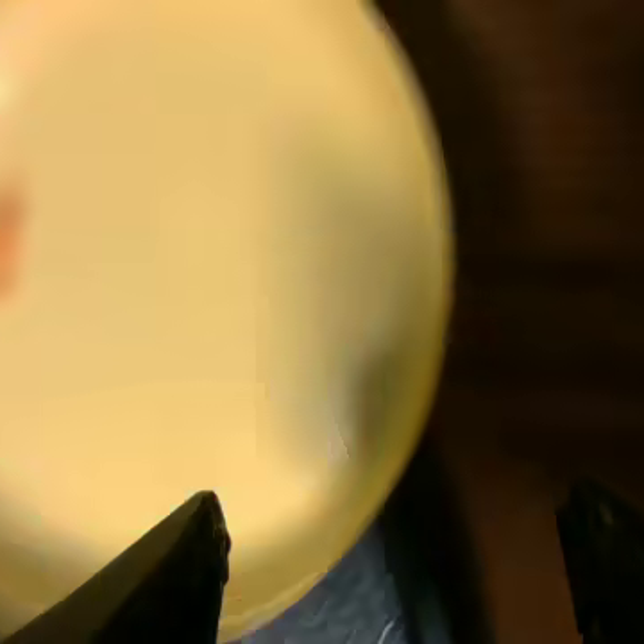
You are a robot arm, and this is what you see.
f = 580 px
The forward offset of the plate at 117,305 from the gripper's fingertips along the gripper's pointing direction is 9 cm.
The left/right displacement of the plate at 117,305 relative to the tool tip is 8 cm left.
